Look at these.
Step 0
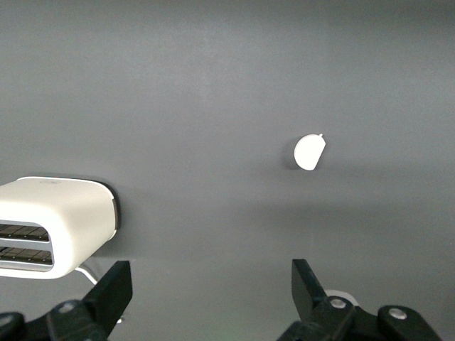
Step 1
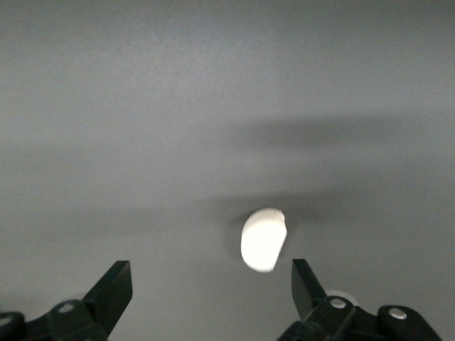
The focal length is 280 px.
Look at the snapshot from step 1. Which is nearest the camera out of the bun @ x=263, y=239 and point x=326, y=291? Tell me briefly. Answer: The nearer one is the bun @ x=263, y=239.
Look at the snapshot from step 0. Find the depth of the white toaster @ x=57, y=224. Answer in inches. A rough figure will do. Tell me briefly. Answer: Roughly 17 inches.
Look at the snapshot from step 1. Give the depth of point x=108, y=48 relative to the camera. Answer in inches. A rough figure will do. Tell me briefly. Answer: Close to 11 inches.
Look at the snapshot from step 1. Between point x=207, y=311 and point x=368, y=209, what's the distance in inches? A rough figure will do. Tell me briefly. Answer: Straight line: 9 inches.
